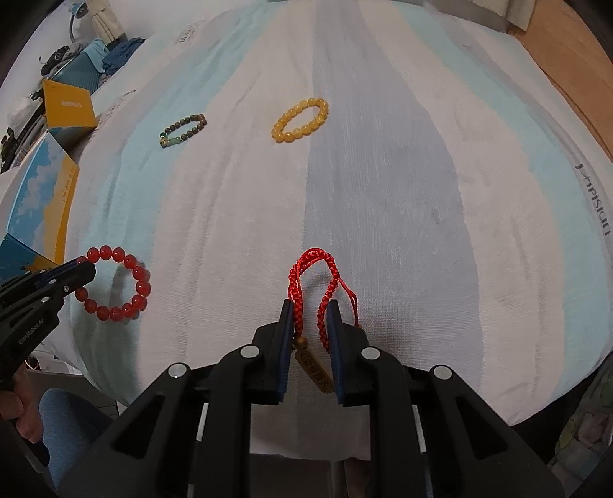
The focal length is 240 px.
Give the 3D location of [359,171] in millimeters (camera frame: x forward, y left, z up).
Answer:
(203, -42, 71)

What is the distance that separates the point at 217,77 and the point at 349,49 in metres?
0.264

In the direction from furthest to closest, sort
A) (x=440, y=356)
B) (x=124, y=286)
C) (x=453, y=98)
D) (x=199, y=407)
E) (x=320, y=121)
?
(x=453, y=98)
(x=320, y=121)
(x=124, y=286)
(x=440, y=356)
(x=199, y=407)

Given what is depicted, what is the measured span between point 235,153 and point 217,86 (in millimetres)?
202

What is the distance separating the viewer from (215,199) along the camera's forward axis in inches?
7.89

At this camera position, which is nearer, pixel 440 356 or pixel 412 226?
pixel 440 356

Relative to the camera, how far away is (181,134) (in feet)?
0.756

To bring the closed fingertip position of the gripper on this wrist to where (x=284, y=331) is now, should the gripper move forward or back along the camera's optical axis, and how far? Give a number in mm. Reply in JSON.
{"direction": "back", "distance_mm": 38}

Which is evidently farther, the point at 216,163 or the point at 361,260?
the point at 216,163

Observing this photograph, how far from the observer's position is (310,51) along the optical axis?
1.117 feet

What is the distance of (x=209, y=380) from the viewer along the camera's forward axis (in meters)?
0.065

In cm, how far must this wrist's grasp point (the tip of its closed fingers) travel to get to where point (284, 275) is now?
5.1

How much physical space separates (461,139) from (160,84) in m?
0.594

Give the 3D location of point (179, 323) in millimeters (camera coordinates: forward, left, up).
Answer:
(161, 107, -59)

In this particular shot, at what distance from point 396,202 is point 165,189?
0.755 feet

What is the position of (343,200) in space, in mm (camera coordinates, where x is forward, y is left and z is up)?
(192, -25, 40)

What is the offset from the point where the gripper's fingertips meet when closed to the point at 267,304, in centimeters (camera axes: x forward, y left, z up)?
(3.5, 3.4, -0.3)

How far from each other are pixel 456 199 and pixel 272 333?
19.7 centimetres

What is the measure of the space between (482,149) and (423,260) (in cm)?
18.3

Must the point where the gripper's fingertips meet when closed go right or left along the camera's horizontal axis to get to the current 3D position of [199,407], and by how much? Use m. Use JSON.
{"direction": "left", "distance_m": 0.040}

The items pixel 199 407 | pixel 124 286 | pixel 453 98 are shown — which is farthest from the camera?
pixel 453 98

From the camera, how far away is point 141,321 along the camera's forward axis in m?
0.162

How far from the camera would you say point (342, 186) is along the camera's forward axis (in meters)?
0.197

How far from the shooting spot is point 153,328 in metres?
0.160

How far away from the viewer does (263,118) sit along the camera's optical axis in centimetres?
24.0

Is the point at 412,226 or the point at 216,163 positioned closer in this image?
the point at 412,226

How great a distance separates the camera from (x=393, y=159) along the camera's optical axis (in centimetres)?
20.7
